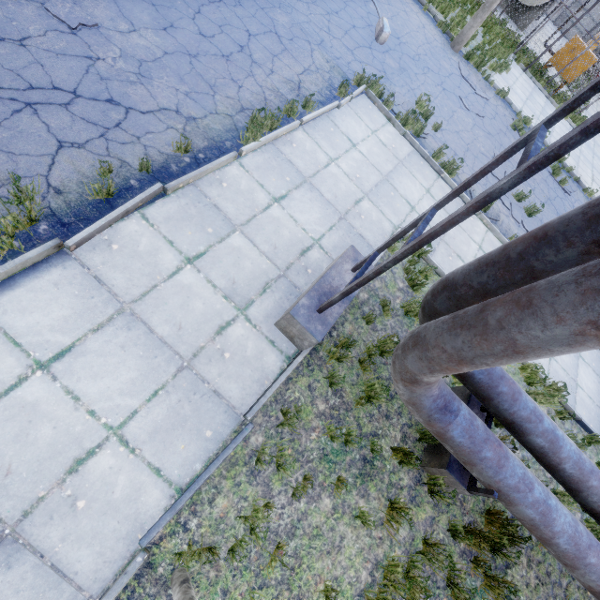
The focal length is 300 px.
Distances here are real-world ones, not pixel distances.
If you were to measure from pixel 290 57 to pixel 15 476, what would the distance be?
8895 millimetres

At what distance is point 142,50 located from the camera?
5.22 metres

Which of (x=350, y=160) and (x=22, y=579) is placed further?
(x=350, y=160)

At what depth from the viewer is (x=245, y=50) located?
6477 millimetres

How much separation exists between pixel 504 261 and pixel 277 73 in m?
6.42

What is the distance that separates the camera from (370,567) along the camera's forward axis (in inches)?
150

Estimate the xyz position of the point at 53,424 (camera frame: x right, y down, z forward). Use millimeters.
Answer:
(-2459, 1241, 2998)

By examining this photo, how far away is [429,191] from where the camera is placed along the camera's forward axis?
25.3ft

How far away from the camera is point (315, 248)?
532 cm

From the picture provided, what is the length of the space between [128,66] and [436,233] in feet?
18.9

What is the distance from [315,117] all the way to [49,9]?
471cm

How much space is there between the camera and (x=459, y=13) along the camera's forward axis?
1433 centimetres

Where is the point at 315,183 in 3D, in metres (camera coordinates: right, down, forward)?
(0.31, -2.31, 5.94)

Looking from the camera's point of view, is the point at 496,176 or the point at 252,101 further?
the point at 496,176

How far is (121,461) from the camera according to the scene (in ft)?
10.2

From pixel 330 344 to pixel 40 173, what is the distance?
450 centimetres

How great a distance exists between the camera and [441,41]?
40.3 feet

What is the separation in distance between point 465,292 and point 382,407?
2.27m

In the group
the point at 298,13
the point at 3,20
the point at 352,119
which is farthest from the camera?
the point at 298,13

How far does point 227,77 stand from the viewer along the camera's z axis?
5922mm

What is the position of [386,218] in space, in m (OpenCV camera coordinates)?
(1.89, -1.76, 6.52)

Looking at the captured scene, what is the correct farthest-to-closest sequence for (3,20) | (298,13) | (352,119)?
(298,13), (352,119), (3,20)

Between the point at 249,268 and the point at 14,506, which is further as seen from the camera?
the point at 249,268
